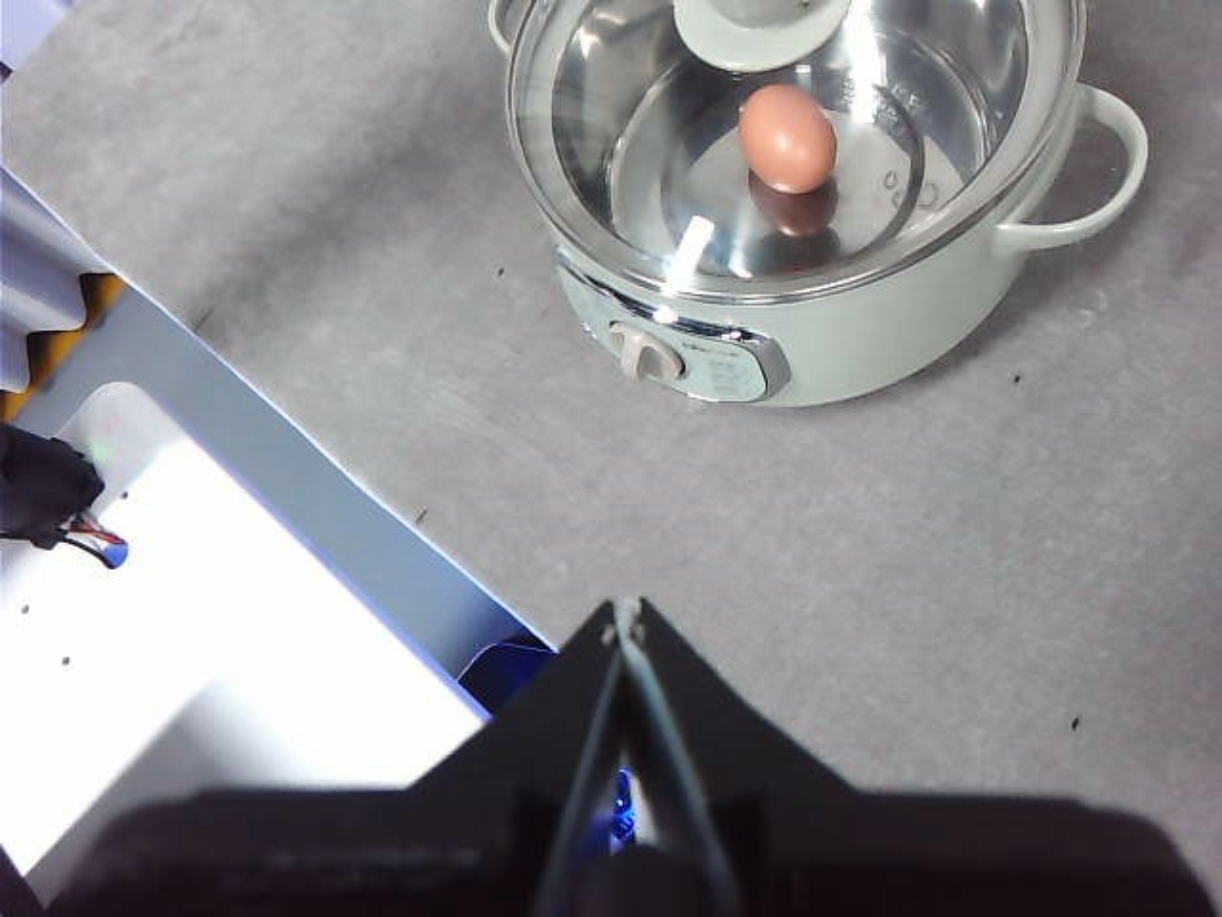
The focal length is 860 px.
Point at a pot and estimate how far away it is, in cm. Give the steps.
Pixel: (841, 335)
Edge pixels: (537, 204), (1129, 204)
Size in pixels = 1129 - 537 = 592 px
Physical size ~ 23.6 cm
Distance = focal length * physical size / size in pixels = 860 * 23.6 / 592 = 34.3 cm
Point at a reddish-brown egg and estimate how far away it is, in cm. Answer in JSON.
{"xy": [787, 134], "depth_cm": 42.2}
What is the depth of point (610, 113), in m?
0.463
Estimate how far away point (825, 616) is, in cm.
42.7
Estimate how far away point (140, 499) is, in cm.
57.9
